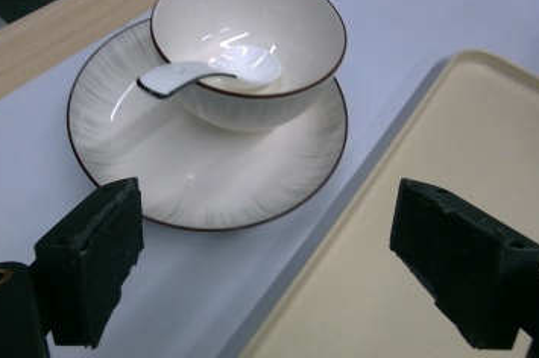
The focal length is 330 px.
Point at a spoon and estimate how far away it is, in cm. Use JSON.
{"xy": [246, 62], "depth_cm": 23.5}
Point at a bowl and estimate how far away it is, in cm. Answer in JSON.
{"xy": [204, 23], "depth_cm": 22.6}
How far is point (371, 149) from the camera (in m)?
0.25
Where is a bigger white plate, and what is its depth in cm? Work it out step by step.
Pixel: (225, 179)
Endpoints: (72, 96), (326, 177)
Size in the image = sqrt((326 - 72)^2 + (177 - 96)^2) = 267 px
Physical size: about 16.9 cm
Depth = focal length * physical size / size in the image = 330 * 16.9 / 267 = 20.9 cm
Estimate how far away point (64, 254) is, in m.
0.06
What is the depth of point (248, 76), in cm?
23.2
